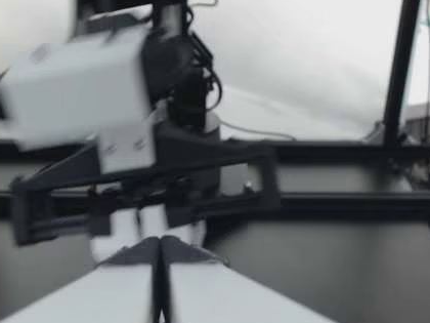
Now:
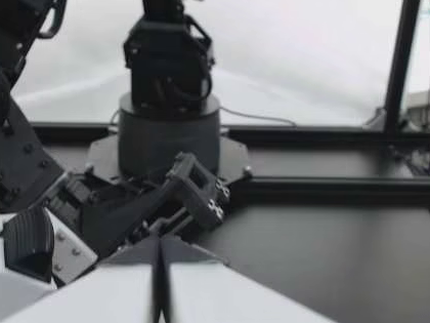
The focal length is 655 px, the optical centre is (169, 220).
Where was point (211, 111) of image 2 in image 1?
[212, 128]
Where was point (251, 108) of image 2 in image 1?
[252, 122]
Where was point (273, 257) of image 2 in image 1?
[274, 273]
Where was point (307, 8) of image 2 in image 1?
[306, 24]
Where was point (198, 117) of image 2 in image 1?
[201, 133]
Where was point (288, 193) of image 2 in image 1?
[288, 208]
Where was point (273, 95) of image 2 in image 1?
[274, 110]
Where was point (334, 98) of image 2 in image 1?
[333, 112]
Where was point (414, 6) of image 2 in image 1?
[410, 22]
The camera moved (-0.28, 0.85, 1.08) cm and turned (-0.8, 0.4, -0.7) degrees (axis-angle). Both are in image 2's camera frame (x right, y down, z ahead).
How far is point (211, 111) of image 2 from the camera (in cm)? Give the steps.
Same point in image 1: (212, 128)
Lens distortion: small
Without the rotation = (212, 128) rotated by (0.8, -0.4, 0.7) degrees = (209, 119)
Parallax in y = 119 - 111 = 8 px, too small to triangulate
Depth ≈ 74.3 cm
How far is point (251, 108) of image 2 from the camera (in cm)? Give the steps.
Same point in image 1: (252, 122)
Lens distortion: small
Without the rotation = (252, 122) rotated by (0.8, -0.4, 0.7) degrees = (249, 114)
Parallax in y = 114 - 108 = 6 px, too small to triangulate
Depth ≈ 98.9 cm
